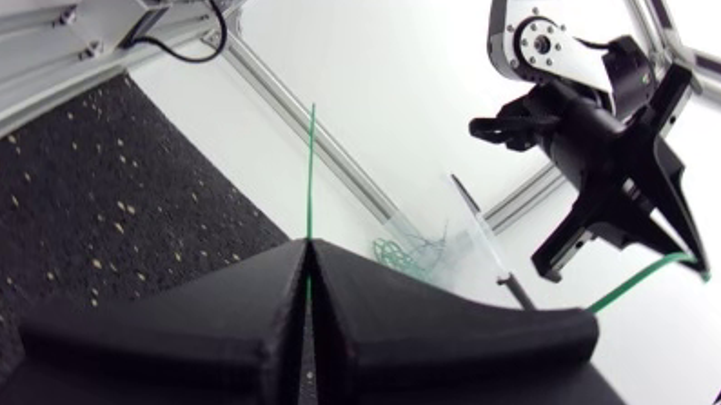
The z-distance from the camera to the surface at x=118, y=17 is 10.9 inches.
The z-distance from the camera to the surface at x=563, y=126 is 10.1 inches.
The z-distance from the camera to the surface at x=178, y=247 is 11.2 inches.
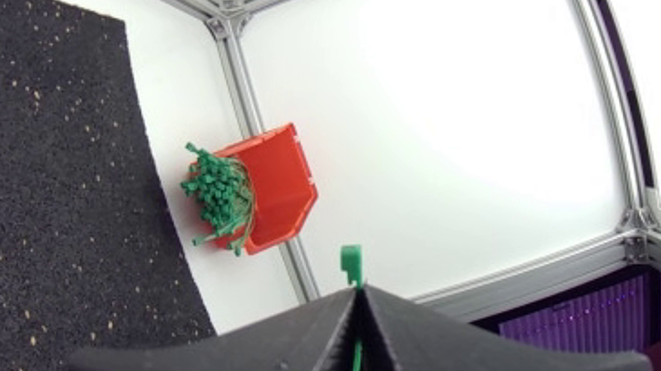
The z-distance from the camera to the surface at x=381, y=55 is 30.9 inches.
The z-distance from the camera to the surface at x=114, y=28 is 17.1 inches.
The z-distance from the camera to the surface at x=618, y=317 is 90.1 inches.
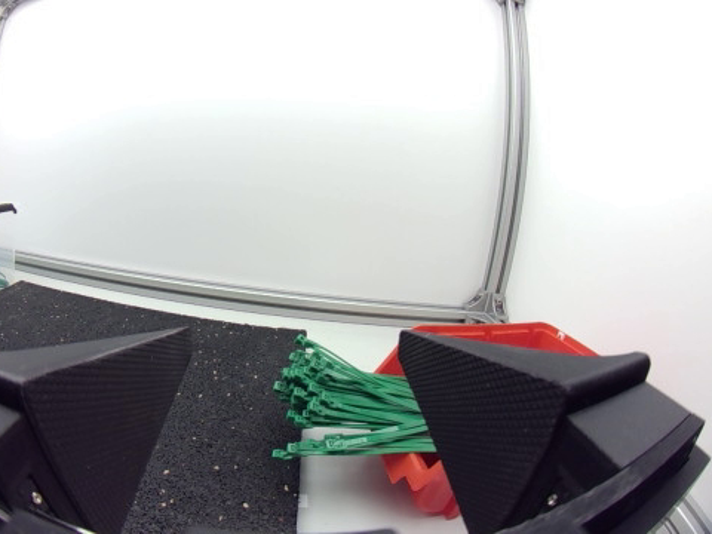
The z-distance from the camera to the surface at x=313, y=273 is 25.1 inches.
The z-distance from the camera to the surface at x=389, y=94 is 22.5 inches.
The z-distance from the camera to the surface at x=422, y=147 is 23.8 inches.
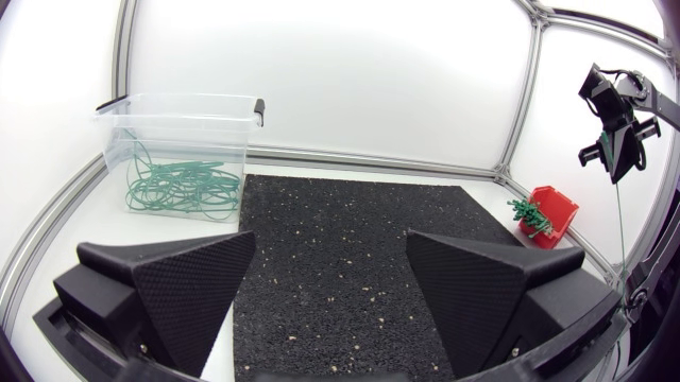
The z-distance from the camera to the surface at x=183, y=55 is 17.8 inches.
The z-distance from the camera to the surface at x=454, y=65 is 24.5 inches.
The z-distance from the camera to the surface at x=381, y=25 is 20.9 inches.
